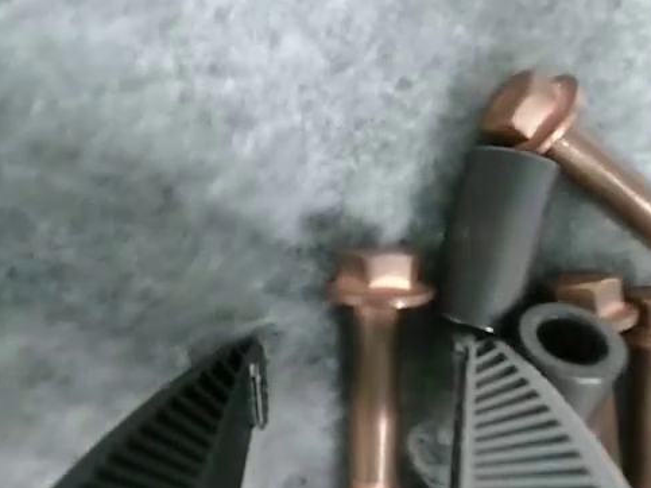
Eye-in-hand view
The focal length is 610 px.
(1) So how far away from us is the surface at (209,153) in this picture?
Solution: 4.5 inches
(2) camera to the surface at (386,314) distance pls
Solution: 4.4 inches
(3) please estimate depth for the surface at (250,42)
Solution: 4.6 inches
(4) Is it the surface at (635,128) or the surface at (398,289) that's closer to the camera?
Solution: The surface at (398,289)
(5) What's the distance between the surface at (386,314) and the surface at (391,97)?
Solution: 1.7 inches
